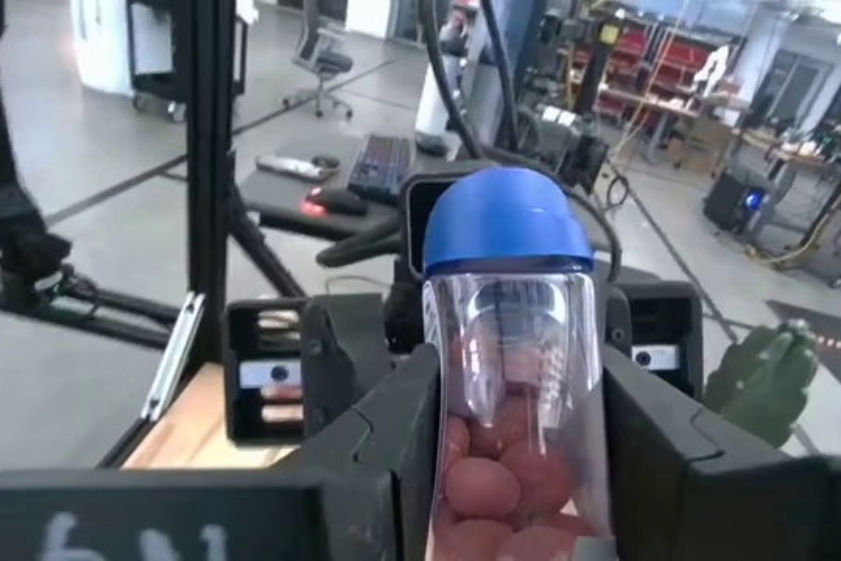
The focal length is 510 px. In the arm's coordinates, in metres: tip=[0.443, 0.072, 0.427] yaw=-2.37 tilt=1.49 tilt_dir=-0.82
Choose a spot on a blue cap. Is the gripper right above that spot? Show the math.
Blue cap: pixel (503, 217)
Where the gripper would land: (507, 369)
Gap right in the picture ≈ -0.011 m
Gap up in the picture ≈ -0.001 m
Picture right, in the arm's axes = (cos(yaw), sin(yaw)) = (cos(-2.37), sin(-2.37)) = (-0.717, -0.697)
Picture up, in the arm's axes = (-sin(yaw), cos(yaw)) = (0.697, -0.717)
Move = gap right × picture right + gap up × picture up = -0.011 × (-0.717, -0.697) + (-0.001) × (0.697, -0.717) = (0.007, 0.008) m
Goal = tip + move = (0.443, 0.072) + (0.007, 0.008) = (0.450, 0.080) m
Length of the move = √(0.007² + 0.008²) = 0.011 m
Lined up (within 0.02 m)? 0.011 < 0.02, so yes
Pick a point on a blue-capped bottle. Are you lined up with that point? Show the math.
Blue-capped bottle: pixel (520, 493)
Where the gripper would land: (507, 369)
Gap right in the picture ≈ 0.003 m
Gap up in the picture ≈ -0.028 m
Picture right, in the arm's axes = (cos(yaw), sin(yaw)) = (cos(-2.37), sin(-2.37)) = (-0.717, -0.697)
Picture up, in the arm's axes = (-sin(yaw), cos(yaw)) = (0.697, -0.717)
Move = gap right × picture right + gap up × picture up = 0.003 × (-0.717, -0.697) + (-0.028) × (0.697, -0.717) = (-0.022, 0.018) m
Goal = tip + move = (0.443, 0.072) + (-0.022, 0.018) = (0.421, 0.090) m
Length of the move = √((-0.022)² + 0.018²) = 0.028 m
Lined up (within 0.02 m)? 0.028 ≥ 0.02, so no
